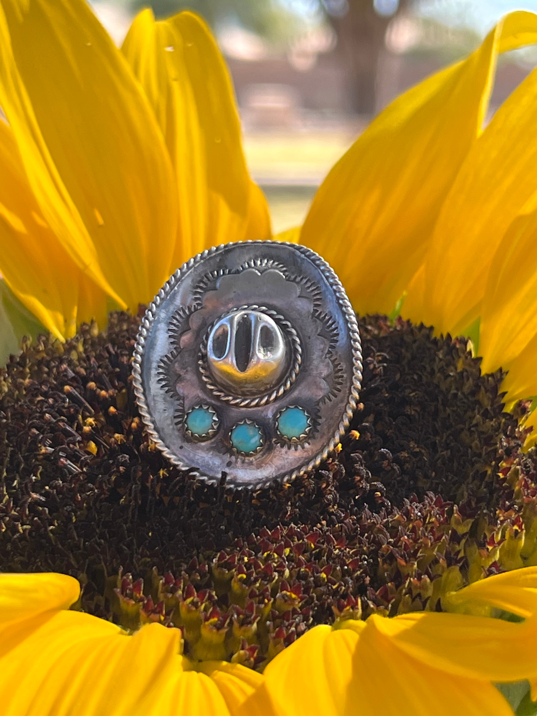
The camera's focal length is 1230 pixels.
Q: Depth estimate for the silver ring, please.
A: It's 16.0cm away.
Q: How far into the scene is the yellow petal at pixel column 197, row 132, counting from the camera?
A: The depth is 19.1cm.
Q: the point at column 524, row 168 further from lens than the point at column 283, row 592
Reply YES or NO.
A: YES
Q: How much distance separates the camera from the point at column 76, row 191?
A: It's 18.7cm away.
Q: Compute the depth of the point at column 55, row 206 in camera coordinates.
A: Approximately 18.2cm.
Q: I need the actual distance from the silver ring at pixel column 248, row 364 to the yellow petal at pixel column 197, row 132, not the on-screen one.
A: roughly 4.8cm
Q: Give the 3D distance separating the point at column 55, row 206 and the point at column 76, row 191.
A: That's roughly 0.6cm.
